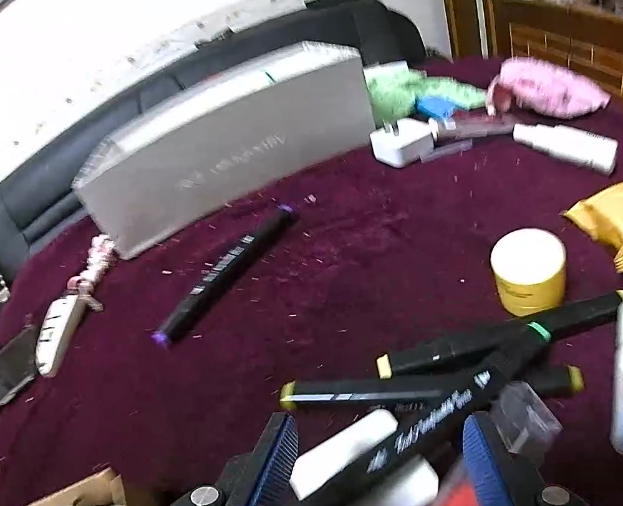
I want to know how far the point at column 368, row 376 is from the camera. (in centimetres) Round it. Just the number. 19
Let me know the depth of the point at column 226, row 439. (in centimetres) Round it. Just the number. 19
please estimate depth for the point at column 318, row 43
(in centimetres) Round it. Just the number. 127
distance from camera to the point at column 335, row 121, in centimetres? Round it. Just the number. 36
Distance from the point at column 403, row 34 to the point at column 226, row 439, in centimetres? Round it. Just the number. 151
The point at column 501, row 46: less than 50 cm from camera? No
